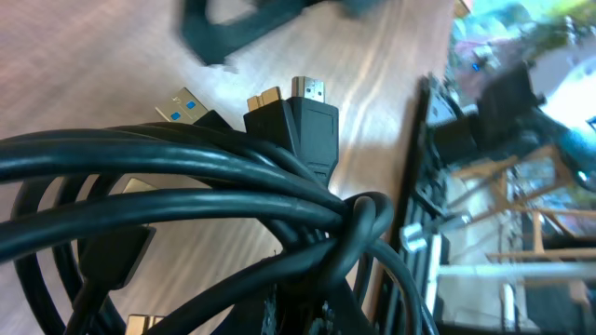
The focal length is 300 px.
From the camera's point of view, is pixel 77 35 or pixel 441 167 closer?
pixel 77 35

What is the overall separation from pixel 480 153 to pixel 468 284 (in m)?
2.274

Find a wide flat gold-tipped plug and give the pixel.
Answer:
(264,99)

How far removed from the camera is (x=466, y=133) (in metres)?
0.372

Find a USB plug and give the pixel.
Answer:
(187,105)

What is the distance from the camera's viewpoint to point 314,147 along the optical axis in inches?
4.24

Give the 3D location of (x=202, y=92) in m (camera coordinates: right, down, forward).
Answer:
(-0.084, -0.067, 0.264)

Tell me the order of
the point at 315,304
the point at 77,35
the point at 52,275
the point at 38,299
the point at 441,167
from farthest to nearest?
the point at 441,167
the point at 77,35
the point at 52,275
the point at 38,299
the point at 315,304

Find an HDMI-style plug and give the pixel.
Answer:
(313, 117)

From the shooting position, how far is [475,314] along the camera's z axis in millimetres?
2157

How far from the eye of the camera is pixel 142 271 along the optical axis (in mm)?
204

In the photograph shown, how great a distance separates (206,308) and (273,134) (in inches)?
2.30

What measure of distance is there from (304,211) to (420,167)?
1.141 ft

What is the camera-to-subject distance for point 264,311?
0.063 metres

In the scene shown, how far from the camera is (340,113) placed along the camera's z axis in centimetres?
36.4

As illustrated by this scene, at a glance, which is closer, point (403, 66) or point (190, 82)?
point (190, 82)

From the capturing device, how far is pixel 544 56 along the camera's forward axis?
302 mm

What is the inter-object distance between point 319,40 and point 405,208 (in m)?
0.235

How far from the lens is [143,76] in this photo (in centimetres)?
23.7

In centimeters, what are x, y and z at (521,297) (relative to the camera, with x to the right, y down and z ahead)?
(195.5, 113.2, 262.3)
